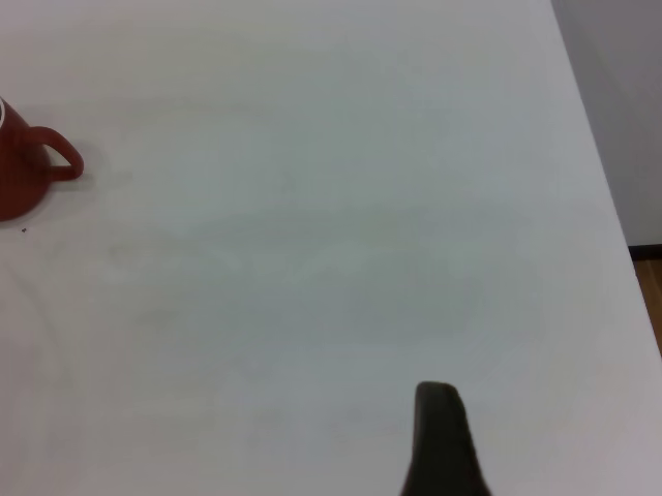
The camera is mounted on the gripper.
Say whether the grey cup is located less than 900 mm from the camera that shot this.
There isn't a grey cup in this view.

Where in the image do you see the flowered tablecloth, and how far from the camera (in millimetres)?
I can't spot any flowered tablecloth.

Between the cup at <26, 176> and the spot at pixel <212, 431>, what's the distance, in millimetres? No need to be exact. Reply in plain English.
Just about 206 mm.

